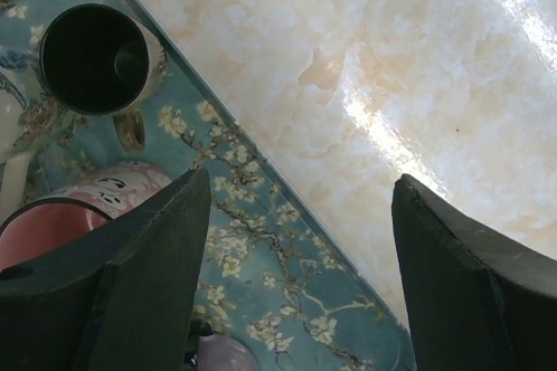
Should a centred tool travel towards or away from the left side of the frame to grab the black cup? Answer: Towards
Is the black cup lost if only the right half of the frame is kept? Answer: Yes
